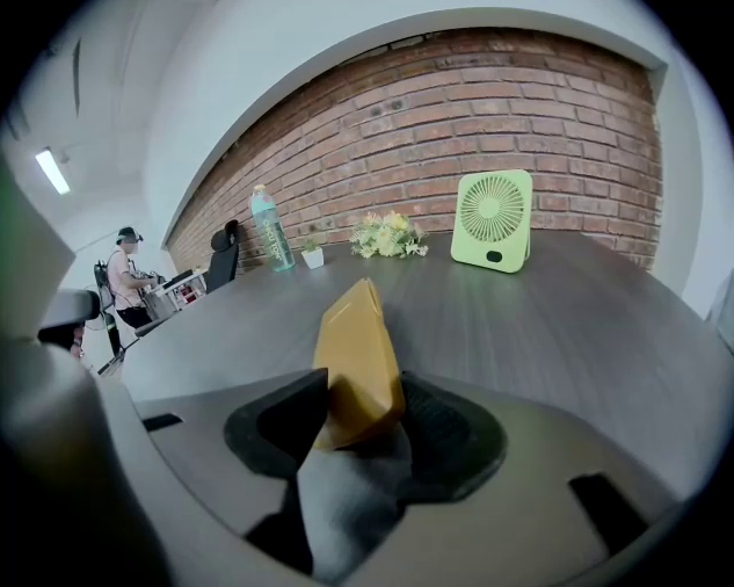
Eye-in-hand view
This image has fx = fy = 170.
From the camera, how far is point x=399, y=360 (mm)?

154 millimeters

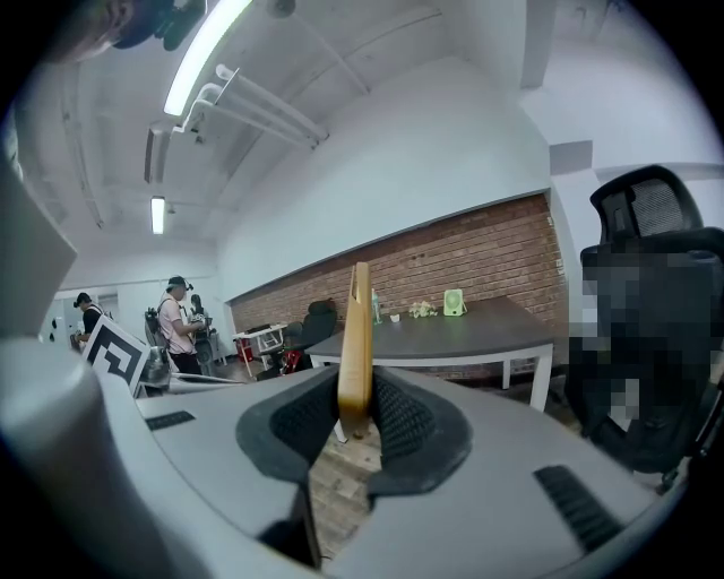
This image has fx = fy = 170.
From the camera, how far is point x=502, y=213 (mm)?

1004 millimeters

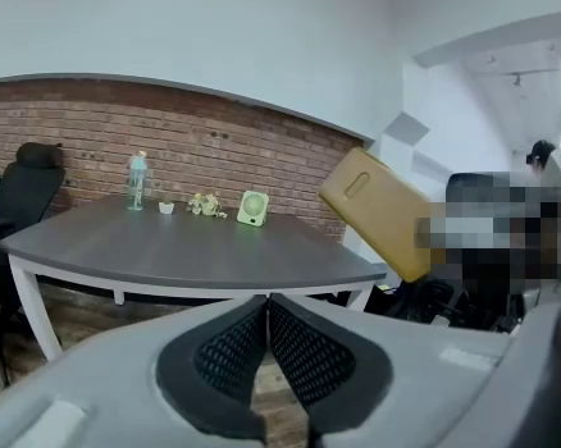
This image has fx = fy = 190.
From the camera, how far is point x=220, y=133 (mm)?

1075 millimeters

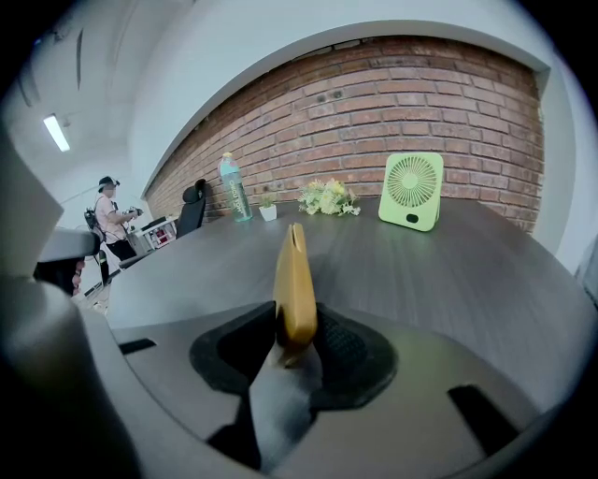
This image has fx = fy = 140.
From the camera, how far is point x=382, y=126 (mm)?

420 millimeters

